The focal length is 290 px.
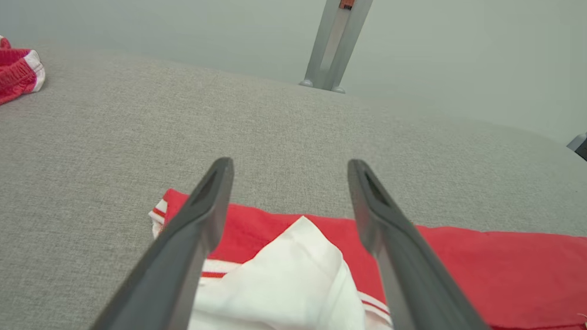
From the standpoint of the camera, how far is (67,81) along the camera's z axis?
30.5 cm

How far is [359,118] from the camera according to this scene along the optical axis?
398 mm

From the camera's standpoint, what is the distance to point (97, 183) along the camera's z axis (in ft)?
0.725

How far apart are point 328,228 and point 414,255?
165 millimetres

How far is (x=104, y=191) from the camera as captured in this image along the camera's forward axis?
0.217m

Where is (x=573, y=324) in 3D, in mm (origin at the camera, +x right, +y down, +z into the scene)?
(233, 133, 238)

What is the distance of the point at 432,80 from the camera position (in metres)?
0.771

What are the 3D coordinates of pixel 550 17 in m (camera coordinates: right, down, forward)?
(0.634, -0.364, 0.683)

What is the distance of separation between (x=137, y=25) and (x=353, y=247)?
2.177 ft

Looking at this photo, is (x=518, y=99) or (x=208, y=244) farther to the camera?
(x=518, y=99)

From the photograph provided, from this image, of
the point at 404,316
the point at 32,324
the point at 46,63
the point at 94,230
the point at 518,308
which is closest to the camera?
the point at 404,316

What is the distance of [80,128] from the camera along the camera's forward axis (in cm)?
25.7

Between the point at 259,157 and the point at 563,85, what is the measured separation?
1.025 metres

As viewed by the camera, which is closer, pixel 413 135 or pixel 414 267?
pixel 414 267

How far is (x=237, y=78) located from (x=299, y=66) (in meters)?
0.339

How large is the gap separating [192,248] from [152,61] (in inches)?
16.01

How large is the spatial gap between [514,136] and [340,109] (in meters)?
0.334

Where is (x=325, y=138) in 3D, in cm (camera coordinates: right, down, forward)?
(3.7, -3.1, 33.5)

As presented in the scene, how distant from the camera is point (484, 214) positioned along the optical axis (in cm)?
31.1

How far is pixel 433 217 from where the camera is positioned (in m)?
0.287

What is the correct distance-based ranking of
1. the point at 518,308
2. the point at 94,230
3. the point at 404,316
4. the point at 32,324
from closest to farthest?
the point at 404,316
the point at 32,324
the point at 94,230
the point at 518,308

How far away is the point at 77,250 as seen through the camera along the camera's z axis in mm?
185

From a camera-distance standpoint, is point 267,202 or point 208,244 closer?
point 208,244
